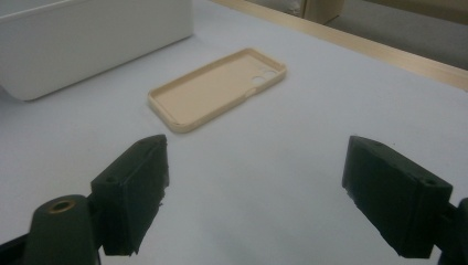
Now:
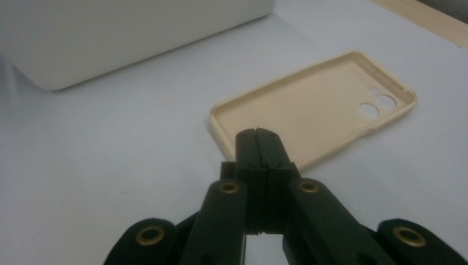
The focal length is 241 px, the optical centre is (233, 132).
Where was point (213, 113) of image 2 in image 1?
[150, 94]
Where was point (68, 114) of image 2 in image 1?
[42, 113]
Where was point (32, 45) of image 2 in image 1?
[13, 64]
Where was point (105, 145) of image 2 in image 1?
[73, 126]
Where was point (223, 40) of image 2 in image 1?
[158, 54]
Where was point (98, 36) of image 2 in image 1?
[62, 56]
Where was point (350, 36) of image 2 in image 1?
[248, 41]
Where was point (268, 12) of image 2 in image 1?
[190, 34]
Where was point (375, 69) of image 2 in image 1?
[262, 56]
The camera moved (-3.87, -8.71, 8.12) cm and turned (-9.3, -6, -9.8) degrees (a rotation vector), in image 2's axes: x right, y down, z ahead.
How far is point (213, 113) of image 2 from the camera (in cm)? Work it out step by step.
Same point in image 1: (150, 94)
Lens distortion: small
With the camera's turn undone = (150, 94) rotated by (9.3, 6, 9.8) degrees = (185, 42)
Parallax in y = 42 - 113 = -71 px
Pixels from centre = 42 - 132 = -90 px
Depth = (focal length · move down - pixels from centre · move ahead) / parallax = (241 · (-8.71) - (-90) · 8.12) / (-71) = (-2099.11 - (-730.8)) / (-71) = -1368.31 / (-71) = 19.3 cm
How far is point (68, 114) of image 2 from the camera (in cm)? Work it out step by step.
Same point in image 1: (42, 113)
Lens distortion: small
With the camera's turn undone = (42, 113) rotated by (9.3, 6, 9.8) degrees = (83, 46)
Parallax in y = 46 - 114 = -68 px
Pixels from centre = 46 - 132 = -86 px
Depth = (focal length · move down - pixels from centre · move ahead) / parallax = (241 · (-8.71) - (-86) · 8.12) / (-68) = (-2099.11 - (-698.32)) / (-68) = -1400.79 / (-68) = 20.6 cm
